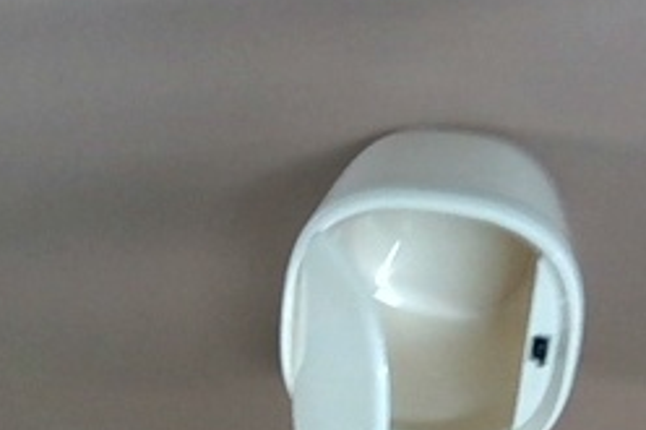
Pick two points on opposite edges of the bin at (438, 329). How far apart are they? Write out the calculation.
True size ~ 14.3 cm
Edge pixels: (280, 358), (586, 304)
Size in pixels = sqrt((586 - 280)**2 + (358 - 304)**2) = 311 px
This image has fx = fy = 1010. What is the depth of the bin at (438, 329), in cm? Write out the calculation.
Distance = focal length * true size / size in pixels = 1010 * 14.3 / 311 = 46.4 cm
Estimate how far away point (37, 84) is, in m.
0.568
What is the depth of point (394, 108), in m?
0.552
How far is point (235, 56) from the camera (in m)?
0.552
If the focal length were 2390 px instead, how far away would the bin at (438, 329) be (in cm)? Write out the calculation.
Distance = focal length * true size / size in pixels = 2390 * 14.3 / 311 = 109.9 cm
